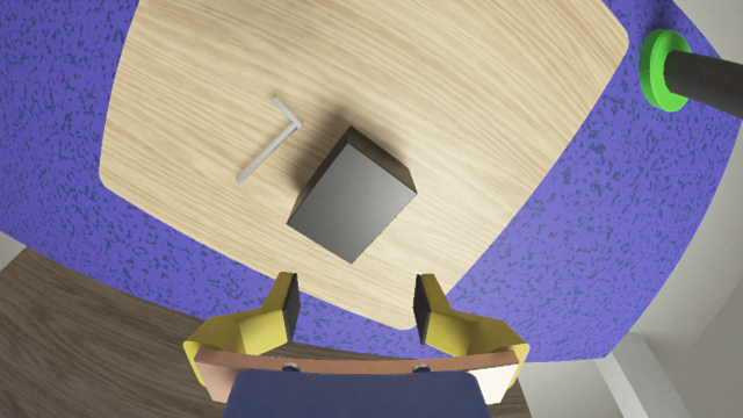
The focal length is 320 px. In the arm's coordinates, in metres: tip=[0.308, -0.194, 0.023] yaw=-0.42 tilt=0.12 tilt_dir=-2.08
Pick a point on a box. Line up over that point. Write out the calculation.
Box: at (352, 196)
Going straight down, the gripper lands at: (359, 185)
Gap right in the picture ≈ -0.005 m
Gap up in the picture ≈ -0.009 m
Picture right, in the arm's axes = (cos(yaw), sin(yaw)) = (cos(-0.42), sin(-0.42)) = (0.913, -0.408)
Picture up, in the arm's axes = (-sin(yaw), cos(yaw)) = (0.408, 0.913)
Move = gap right * picture right + gap up * picture up = -0.005 * (0.913, -0.408) + (-0.009) * (0.408, 0.913) = (-0.008, -0.006) m
New position = tip + move = (0.308, -0.194) + (-0.008, -0.006) = (0.300, -0.200) m
Length of the move = sqrt((-0.008)^2 + (-0.006)^2) = 0.010 m
Lined up before the move (within 0.02 m)? 0.010 < 0.02, so yes
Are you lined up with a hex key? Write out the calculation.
Hex key: at (275, 142)
Going straight down, the gripper lands at: (359, 185)
Gap right in the picture ≈ -0.071 m
Gap up in the picture ≈ 0.019 m
Picture right, in the arm's axes = (cos(yaw), sin(yaw)) = (cos(-0.42), sin(-0.42)) = (0.913, -0.408)
Picture up, in the arm's axes = (-sin(yaw), cos(yaw)) = (0.408, 0.913)
Move = gap right * picture right + gap up * picture up = -0.071 * (0.913, -0.408) + 0.019 * (0.408, 0.913) = (-0.057, 0.046) m
New position = tip + move = (0.308, -0.194) + (-0.057, 0.046) = (0.251, -0.148) m
Length of the move = sqrt((-0.057)^2 + 0.046^2) = 0.073 m
Lined up (within 0.02 m)? 0.073 >= 0.02, so no
